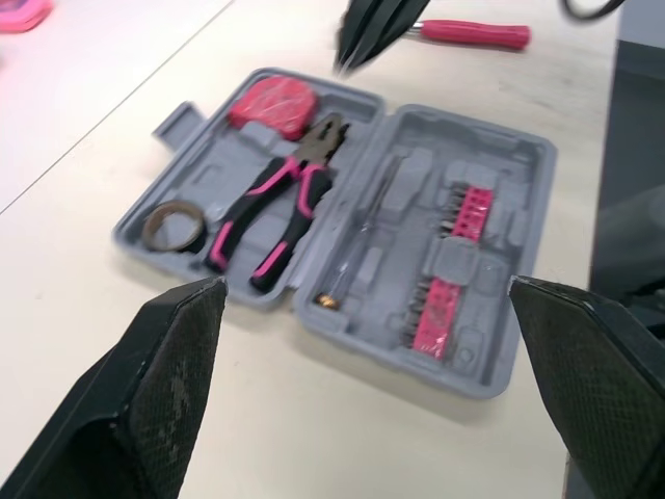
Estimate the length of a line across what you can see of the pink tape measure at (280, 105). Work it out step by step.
Real span ≈ 6.1 cm
Edge pixels: (241, 97), (315, 114)
Apparent span = √((315 − 241)² + (114 − 97)²) = 76 px
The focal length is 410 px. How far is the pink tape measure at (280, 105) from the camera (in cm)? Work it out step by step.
Distance from the camera = focal length × real span / apparent span = 410 × 6.1 / 76 = 32.9 cm
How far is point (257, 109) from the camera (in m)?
0.316
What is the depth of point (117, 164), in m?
0.311
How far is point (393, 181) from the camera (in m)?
0.278
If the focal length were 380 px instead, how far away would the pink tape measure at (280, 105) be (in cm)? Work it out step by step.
Distance from the camera = focal length × real span / apparent span = 380 × 6.1 / 76 = 30.5 cm
